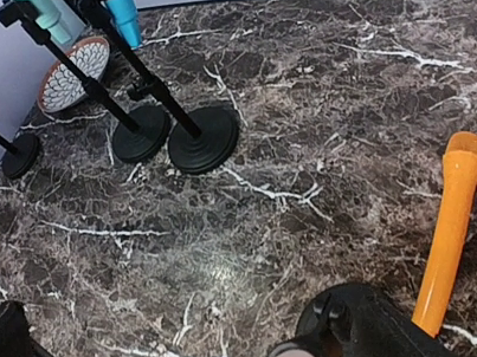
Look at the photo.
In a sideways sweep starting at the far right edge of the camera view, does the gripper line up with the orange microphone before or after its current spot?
before
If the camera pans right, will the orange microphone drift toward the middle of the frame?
yes
